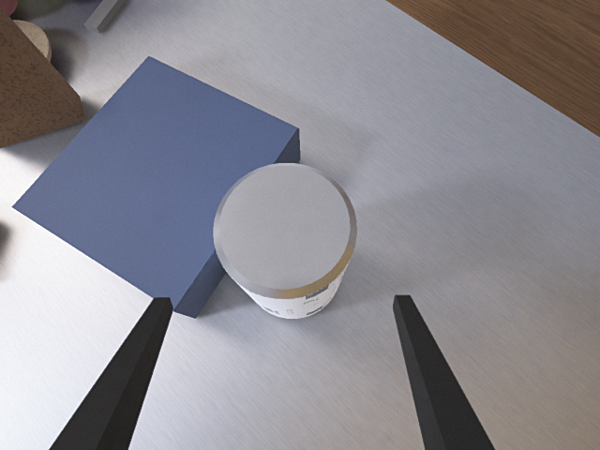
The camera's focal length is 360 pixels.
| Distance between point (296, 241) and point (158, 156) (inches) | 5.9 |
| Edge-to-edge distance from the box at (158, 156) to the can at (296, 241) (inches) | 0.3 |
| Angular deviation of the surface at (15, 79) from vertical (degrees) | 0 |
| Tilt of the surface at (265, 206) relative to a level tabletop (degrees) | 0 |
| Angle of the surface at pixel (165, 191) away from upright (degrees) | 90 |
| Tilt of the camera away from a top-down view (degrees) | 20 |
